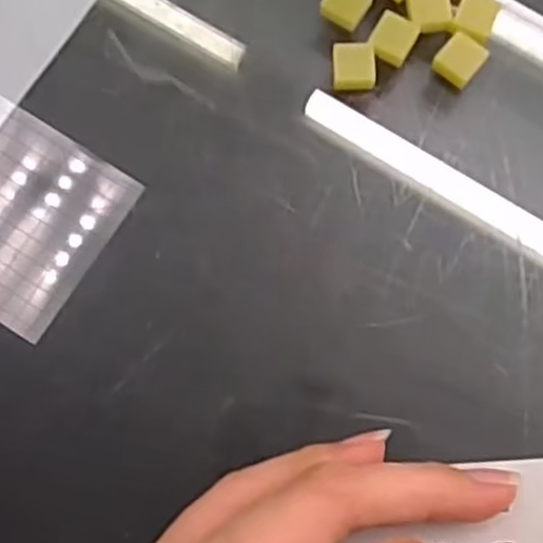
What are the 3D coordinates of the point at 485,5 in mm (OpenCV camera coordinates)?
(55, -68, 211)

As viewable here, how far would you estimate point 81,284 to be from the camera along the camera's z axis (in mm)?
2500

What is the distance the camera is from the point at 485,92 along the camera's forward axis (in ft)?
3.191

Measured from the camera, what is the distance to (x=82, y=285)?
8.218ft

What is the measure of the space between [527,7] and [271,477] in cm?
88.1

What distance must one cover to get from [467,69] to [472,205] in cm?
69.6

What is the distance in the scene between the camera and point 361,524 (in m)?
0.167

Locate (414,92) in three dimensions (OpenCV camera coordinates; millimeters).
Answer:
(173, -216, 986)

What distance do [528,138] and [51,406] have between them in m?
1.926

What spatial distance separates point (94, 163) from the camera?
98.81 inches

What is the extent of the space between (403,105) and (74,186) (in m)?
1.724

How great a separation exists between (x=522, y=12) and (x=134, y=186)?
174.1 cm

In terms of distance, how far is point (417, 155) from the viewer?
89.7 centimetres

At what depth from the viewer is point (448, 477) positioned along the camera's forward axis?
177 millimetres

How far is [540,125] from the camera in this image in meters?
0.972

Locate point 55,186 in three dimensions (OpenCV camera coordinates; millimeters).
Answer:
(-677, -266, 2523)

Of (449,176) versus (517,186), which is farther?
(517,186)

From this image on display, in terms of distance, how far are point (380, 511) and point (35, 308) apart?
2.389m

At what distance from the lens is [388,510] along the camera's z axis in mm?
169
